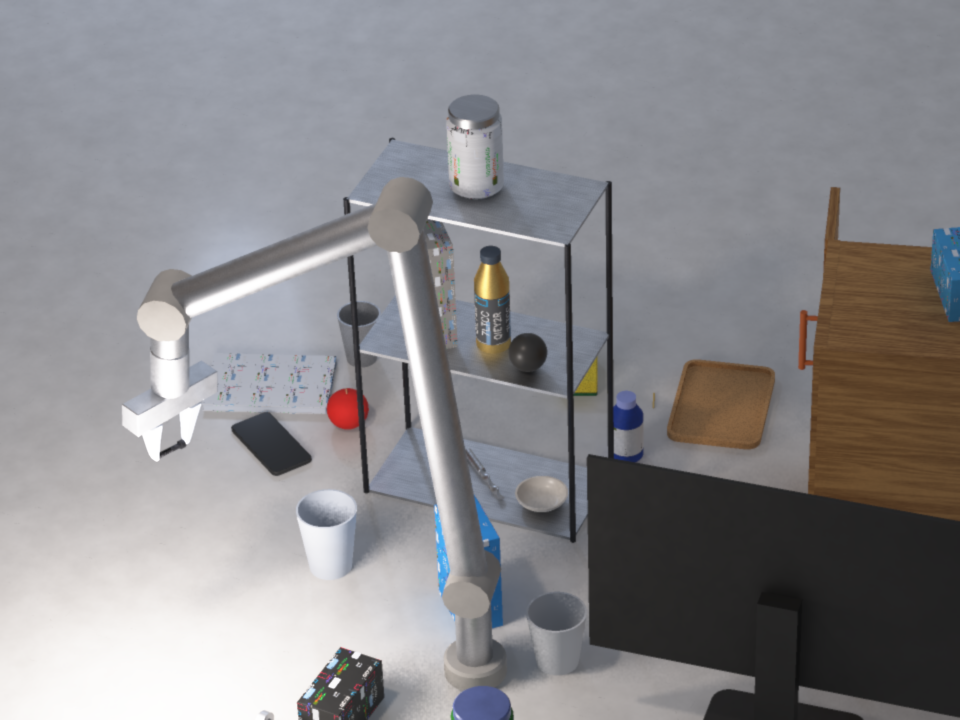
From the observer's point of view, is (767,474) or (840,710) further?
(767,474)

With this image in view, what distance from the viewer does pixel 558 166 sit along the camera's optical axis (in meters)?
5.56

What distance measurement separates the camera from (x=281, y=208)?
17.988ft

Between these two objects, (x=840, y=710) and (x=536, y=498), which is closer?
(x=840, y=710)

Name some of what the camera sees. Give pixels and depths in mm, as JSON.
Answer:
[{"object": "cup", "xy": [556, 631], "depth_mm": 4464}, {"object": "bottle", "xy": [492, 303], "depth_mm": 4630}]

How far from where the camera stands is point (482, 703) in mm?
4307

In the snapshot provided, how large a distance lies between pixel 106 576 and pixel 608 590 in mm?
831

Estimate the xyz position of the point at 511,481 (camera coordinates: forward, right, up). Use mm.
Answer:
(4869, 48, -185)

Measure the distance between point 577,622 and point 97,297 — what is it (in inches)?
46.49

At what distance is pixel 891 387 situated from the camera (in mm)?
4291

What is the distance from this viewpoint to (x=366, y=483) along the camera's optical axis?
191.07 inches

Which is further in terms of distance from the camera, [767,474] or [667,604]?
[767,474]

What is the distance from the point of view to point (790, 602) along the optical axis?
13.836 feet

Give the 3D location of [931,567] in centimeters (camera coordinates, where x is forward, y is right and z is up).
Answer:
(412.0, 58.1, -26.7)

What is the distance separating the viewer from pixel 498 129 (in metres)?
4.48

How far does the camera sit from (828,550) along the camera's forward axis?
415.8cm

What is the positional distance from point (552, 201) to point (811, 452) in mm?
515

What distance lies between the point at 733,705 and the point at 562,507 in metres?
0.50
